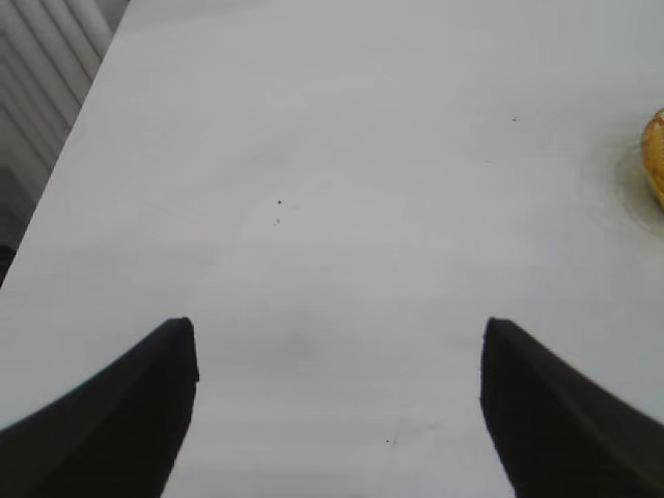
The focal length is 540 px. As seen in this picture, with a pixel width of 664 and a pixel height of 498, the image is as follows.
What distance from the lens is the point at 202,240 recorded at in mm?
412

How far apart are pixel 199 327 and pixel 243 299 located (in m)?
0.035

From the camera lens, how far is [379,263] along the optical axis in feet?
1.305

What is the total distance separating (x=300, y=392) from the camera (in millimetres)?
344

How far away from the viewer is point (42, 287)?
1.284 ft

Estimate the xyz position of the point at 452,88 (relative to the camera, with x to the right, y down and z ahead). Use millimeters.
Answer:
(108, -138, 507)

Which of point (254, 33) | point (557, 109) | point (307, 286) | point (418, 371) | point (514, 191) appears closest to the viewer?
point (418, 371)

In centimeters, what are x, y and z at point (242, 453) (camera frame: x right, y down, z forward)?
(-5.8, 13.2, 32.4)

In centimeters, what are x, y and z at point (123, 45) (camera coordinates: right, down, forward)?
(-22.0, -19.5, 55.2)

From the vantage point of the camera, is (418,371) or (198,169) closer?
(418,371)

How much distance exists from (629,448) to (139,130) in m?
0.479

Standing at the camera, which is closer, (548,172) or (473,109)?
(548,172)

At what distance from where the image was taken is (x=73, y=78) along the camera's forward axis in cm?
61.7

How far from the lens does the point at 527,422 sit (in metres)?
0.099

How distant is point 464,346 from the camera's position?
36.0 cm

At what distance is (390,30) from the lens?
55.8cm

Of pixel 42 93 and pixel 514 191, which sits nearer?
pixel 514 191

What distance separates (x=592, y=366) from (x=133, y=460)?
330 millimetres

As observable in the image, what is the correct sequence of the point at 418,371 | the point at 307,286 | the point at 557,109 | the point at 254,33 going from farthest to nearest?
the point at 254,33, the point at 557,109, the point at 307,286, the point at 418,371

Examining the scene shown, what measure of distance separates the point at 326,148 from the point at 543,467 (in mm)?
393

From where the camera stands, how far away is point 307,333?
367mm

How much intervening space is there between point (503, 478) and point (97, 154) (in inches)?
15.78

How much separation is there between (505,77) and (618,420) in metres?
0.484
